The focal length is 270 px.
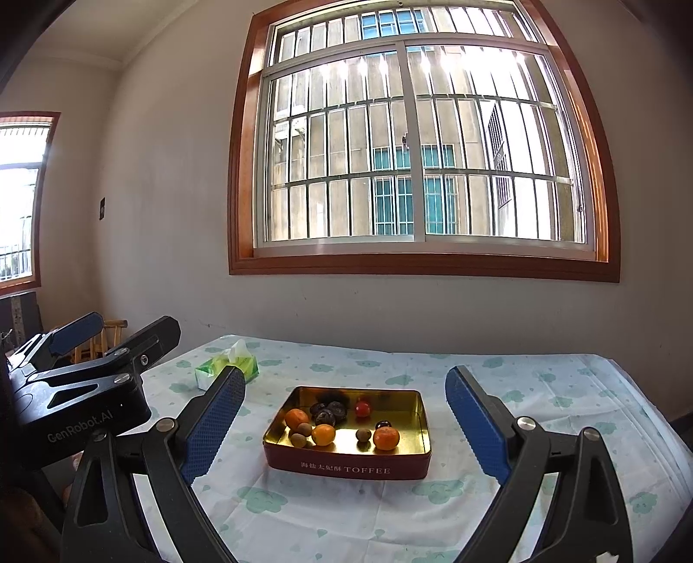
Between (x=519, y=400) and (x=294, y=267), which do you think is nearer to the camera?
(x=519, y=400)

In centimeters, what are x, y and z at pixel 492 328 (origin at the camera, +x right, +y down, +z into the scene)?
(47.3, 10.7, 76.3)

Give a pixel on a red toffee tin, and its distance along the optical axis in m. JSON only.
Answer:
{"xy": [347, 466], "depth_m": 0.304}

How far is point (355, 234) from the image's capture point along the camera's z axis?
110.9cm

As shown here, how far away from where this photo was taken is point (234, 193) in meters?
1.005

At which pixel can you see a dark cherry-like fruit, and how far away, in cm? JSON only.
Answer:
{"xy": [382, 424], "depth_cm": 40.9}

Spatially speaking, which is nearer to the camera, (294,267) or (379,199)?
(294,267)

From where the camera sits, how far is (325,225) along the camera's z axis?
115.0 centimetres

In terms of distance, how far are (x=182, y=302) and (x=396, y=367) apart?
1.160m

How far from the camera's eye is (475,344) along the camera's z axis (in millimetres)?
788

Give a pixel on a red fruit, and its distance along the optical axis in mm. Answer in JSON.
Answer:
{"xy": [362, 408], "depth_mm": 458}

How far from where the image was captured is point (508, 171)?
0.848 m

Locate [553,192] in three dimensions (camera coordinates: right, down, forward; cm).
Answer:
(85.3, -42.4, 78.9)

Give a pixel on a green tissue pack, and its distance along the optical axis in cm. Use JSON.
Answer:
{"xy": [246, 363], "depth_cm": 59.8}

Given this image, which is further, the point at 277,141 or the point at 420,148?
the point at 277,141

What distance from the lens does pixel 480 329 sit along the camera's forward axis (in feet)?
2.547

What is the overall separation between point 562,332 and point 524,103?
38.36 inches

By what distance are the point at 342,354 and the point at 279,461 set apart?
1.528 feet

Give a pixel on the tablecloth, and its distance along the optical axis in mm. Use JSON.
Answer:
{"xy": [542, 390], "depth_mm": 457}

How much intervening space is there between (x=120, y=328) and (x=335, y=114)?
1466 mm

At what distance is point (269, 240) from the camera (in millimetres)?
1183

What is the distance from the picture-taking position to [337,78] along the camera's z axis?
983 mm
